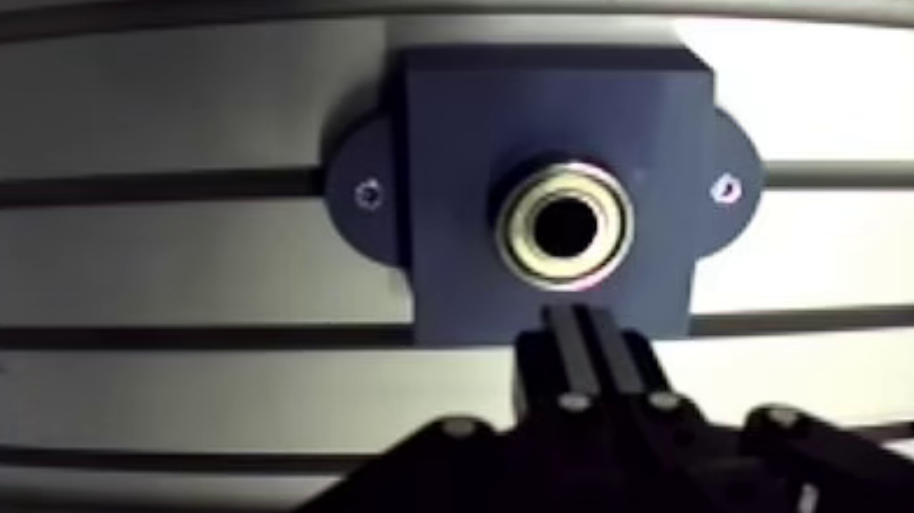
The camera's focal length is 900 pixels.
How wide is the bearing at <521, 222> where the fingers would close on it in cm? 3.5
depth of the bearing at <521, 222>
(in cm) 21.5
How much distance lies between the housing at <474, 122> and the bearing at <521, 222>, point to point in cm? 2.7
